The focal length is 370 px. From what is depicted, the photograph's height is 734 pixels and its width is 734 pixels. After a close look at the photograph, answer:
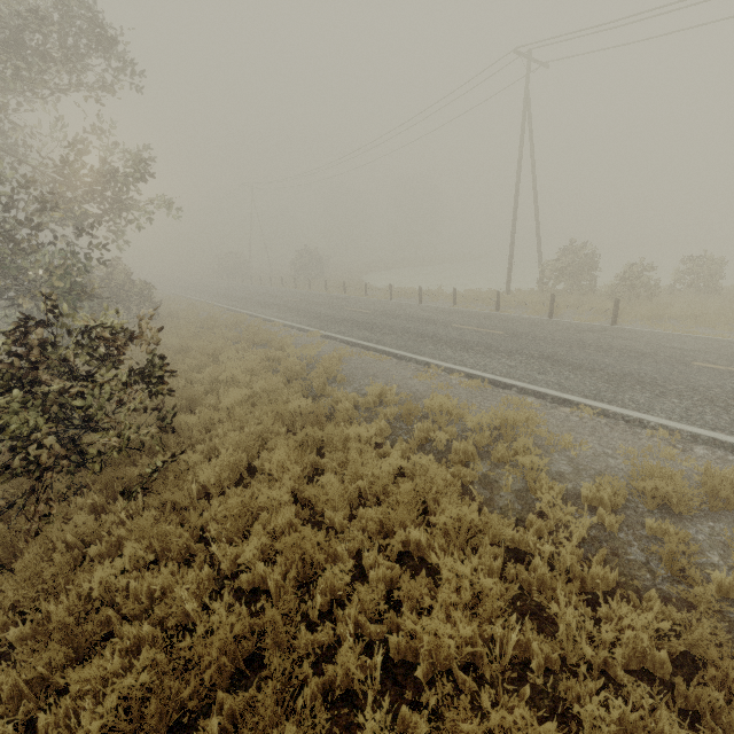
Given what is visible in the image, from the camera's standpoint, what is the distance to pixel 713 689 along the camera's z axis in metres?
2.90

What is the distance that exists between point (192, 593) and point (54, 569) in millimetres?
1605

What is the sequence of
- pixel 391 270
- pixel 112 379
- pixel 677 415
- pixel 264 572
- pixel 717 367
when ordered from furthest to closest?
1. pixel 391 270
2. pixel 717 367
3. pixel 677 415
4. pixel 112 379
5. pixel 264 572

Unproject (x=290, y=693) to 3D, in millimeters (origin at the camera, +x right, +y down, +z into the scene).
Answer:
(-629, 2691, 3027)

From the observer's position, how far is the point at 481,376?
957cm

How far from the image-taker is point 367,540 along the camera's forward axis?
4809 mm

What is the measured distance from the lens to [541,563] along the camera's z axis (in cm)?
408

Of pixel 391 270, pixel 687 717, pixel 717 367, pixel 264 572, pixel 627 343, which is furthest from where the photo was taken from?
pixel 391 270

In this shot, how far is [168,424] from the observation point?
23.3ft

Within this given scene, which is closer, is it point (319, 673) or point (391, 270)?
point (319, 673)

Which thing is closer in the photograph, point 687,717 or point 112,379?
point 687,717

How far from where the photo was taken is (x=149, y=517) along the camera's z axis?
5.15 m

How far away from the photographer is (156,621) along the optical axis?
3.87m

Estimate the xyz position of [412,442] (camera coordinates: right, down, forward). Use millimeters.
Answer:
(808, 1339, 6543)

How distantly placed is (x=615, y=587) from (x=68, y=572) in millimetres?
6238

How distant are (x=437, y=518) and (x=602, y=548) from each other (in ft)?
5.95

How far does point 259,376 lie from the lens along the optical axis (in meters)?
10.5

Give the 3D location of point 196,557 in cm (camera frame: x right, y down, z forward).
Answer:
(-204, 229, 441)

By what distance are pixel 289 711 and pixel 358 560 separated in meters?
1.75

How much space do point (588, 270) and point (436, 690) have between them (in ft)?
67.9

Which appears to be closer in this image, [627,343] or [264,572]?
[264,572]

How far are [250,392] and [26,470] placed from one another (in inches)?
197
